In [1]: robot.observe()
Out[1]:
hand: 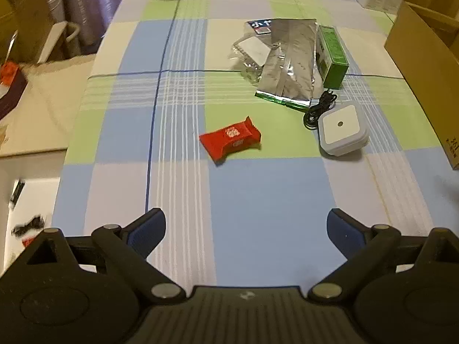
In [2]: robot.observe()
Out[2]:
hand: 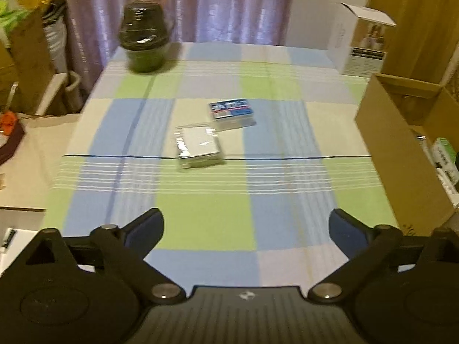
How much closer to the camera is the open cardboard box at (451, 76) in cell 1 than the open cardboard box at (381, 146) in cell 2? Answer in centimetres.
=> 12.1
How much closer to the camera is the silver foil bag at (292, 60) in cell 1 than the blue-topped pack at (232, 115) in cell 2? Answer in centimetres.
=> 11.8
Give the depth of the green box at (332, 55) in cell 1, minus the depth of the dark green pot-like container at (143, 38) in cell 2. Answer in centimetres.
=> -15.1
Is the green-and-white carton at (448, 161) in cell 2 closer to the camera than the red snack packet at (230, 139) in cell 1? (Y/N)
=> N.
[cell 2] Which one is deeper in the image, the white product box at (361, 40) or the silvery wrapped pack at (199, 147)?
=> white product box
